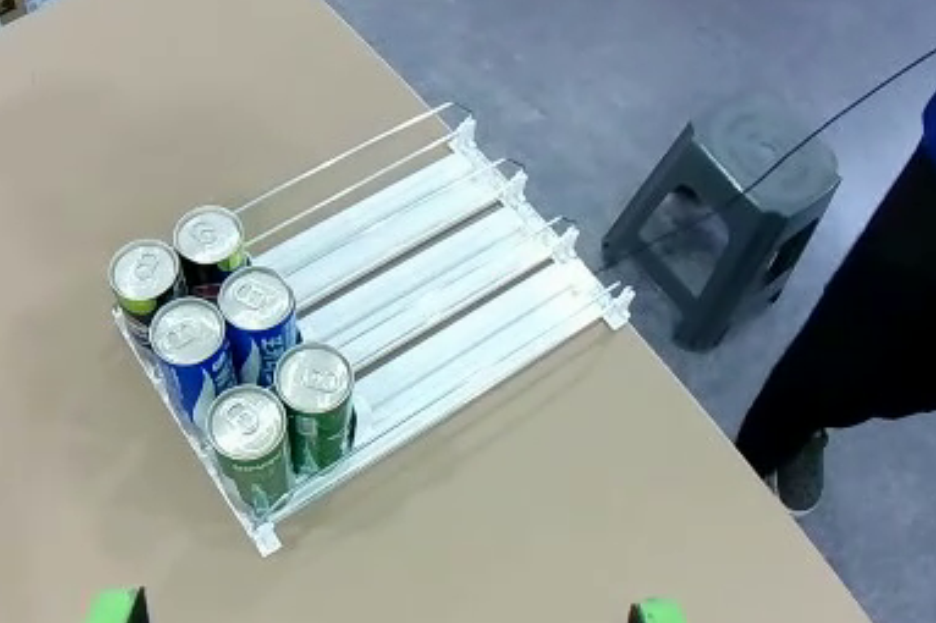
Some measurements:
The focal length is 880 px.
### How wide is the green can near (x=245, y=423), so I know how far to open the claw?
A: 2.1 cm
B: 9.8 cm
C: 4.5 cm
C

### What is the Euclidean distance between the grey stool near (x=729, y=147) and the green can near (x=245, y=423)?
A: 240.4 cm
B: 459.7 cm
C: 125.7 cm
C

### What depth does the camera see the darker can near (x=208, y=238) at?
A: 294.9 cm
B: 137.0 cm
C: 29.5 cm
D: 63.6 cm
D

